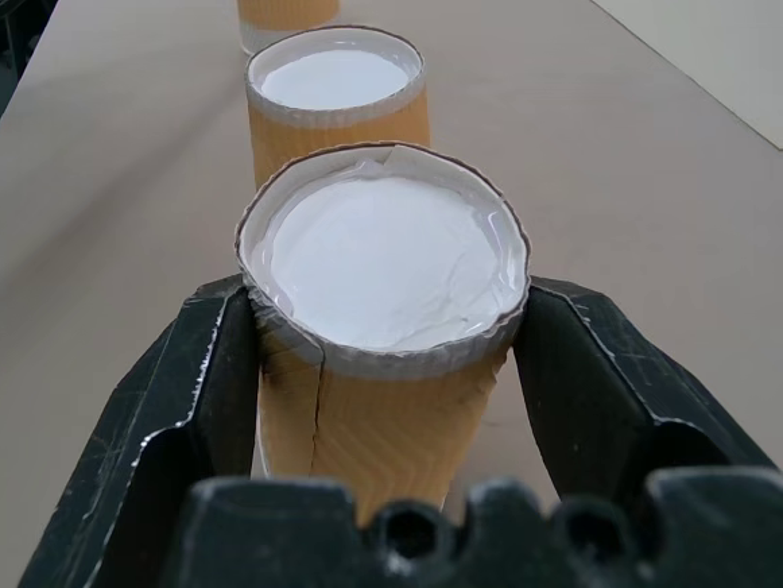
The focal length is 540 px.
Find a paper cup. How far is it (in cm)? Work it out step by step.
Position in the image: (383, 256)
Edge pixels: (262, 345), (522, 312)
Size in pixels = sqrt((522 - 262)**2 + (345 - 312)**2) = 262 px
True size ~ 4.4 cm
Distance from the camera = focal length * true size / size in pixels = 540 * 4.4 / 262 = 9.1 cm
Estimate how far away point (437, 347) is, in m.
0.079
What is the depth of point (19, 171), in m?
0.266
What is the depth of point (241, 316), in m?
0.087
